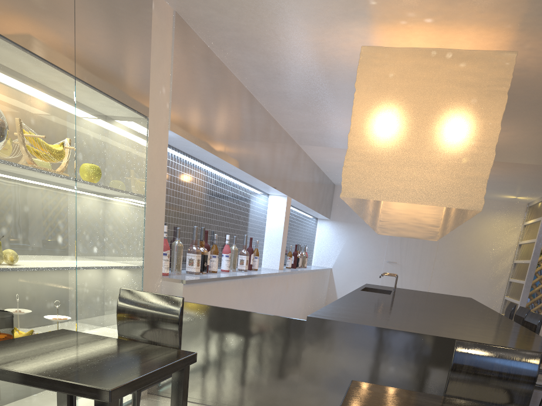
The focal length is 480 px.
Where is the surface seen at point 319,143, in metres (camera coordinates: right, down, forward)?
(0.31, -0.34, 3.47)

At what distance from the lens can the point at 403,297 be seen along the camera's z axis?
2.89 meters

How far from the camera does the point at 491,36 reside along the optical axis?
169cm

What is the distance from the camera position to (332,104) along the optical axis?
2.58 m

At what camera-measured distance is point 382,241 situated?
514cm

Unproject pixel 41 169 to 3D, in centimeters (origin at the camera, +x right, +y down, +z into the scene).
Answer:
(-51, -6, 120)

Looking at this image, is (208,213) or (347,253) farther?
(347,253)

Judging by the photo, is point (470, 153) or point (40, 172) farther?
point (470, 153)

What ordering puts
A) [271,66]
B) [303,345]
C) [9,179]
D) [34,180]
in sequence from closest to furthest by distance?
1. [9,179]
2. [34,180]
3. [303,345]
4. [271,66]

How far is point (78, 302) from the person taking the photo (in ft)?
4.26

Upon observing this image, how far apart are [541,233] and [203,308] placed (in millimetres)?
3476

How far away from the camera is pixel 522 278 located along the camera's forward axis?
4291 mm

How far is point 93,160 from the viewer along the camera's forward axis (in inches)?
54.7

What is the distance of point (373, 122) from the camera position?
1679mm

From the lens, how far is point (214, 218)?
2.58 meters

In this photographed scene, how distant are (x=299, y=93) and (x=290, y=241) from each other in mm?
1883

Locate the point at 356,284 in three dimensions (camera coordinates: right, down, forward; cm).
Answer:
(90, 80, 516)

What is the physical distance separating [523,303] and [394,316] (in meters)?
2.82

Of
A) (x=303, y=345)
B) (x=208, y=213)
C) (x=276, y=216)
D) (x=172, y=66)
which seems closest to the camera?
(x=303, y=345)

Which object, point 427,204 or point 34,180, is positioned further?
point 427,204

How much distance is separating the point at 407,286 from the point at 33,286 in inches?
173

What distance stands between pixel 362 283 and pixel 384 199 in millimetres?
3640

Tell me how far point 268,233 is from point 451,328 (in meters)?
1.93
